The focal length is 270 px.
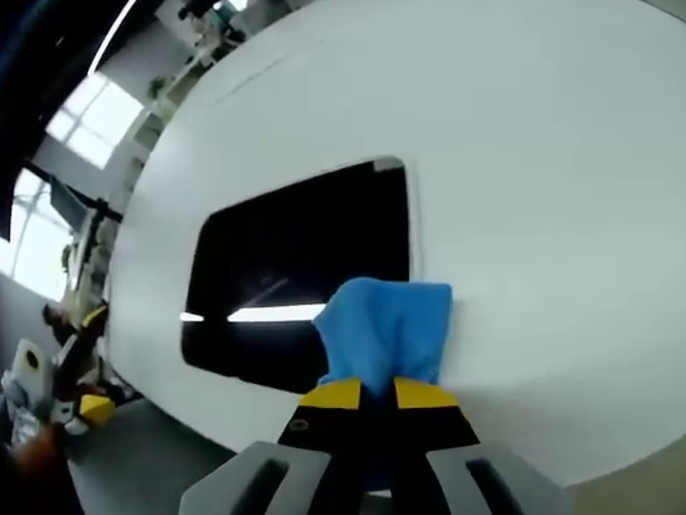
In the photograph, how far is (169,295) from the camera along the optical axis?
277 millimetres

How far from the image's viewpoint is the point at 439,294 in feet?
0.37

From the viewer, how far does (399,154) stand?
180 mm

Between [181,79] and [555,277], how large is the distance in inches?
173.96

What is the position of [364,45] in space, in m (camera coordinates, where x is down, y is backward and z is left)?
(-0.289, -0.276, -0.022)

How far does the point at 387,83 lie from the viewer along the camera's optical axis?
0.718 ft

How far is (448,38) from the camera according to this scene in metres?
0.21

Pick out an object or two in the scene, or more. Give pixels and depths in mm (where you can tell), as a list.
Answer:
- mirror (301, 273)
- white desk (551, 141): 125 mm
- blue cleaning cloth (387, 326): 111 mm

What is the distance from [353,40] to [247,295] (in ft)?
1.23

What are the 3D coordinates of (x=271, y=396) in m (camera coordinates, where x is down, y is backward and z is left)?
(0.094, -0.160, 0.051)

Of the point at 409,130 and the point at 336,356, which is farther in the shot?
the point at 409,130

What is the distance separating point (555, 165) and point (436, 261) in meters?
0.10

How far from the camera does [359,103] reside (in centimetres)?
22.4

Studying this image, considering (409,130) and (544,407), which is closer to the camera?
(544,407)

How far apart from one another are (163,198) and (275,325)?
1.367 feet

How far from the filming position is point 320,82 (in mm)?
278

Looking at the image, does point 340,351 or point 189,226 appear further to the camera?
point 189,226

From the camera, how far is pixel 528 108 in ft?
0.46
